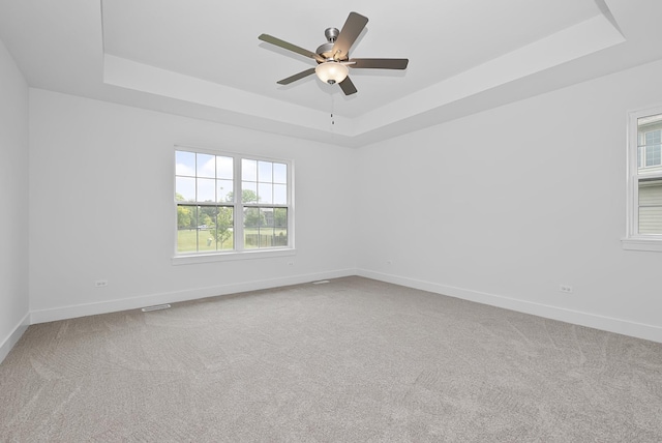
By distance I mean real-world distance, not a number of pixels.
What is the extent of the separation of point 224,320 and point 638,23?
4728mm

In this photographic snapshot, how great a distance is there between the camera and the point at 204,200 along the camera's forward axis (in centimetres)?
486

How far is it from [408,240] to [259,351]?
11.3ft

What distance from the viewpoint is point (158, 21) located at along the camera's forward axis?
291cm

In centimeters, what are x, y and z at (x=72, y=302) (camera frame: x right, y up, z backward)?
(-310, -98, -383)

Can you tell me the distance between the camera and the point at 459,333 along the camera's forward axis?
329cm

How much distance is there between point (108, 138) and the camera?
4.05m

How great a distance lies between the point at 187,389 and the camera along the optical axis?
7.29ft

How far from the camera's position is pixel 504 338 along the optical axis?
10.3 feet

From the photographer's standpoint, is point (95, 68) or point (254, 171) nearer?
point (95, 68)

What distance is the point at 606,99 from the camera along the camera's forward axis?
11.0ft

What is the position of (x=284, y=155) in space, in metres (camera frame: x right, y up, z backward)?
(-0.81, 1.16, -5.62)

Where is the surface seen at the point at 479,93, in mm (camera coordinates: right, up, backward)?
(1780, 1532, -3820)

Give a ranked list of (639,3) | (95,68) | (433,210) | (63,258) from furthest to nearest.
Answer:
(433,210)
(63,258)
(95,68)
(639,3)

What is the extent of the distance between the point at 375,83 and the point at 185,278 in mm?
3827

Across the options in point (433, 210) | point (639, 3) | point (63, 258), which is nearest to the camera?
point (639, 3)

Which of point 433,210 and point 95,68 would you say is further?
point 433,210

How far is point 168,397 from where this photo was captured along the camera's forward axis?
2123 mm

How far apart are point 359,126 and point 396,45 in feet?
7.49

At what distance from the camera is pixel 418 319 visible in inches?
148

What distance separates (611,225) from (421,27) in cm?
283

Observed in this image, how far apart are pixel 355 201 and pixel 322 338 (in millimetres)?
3820
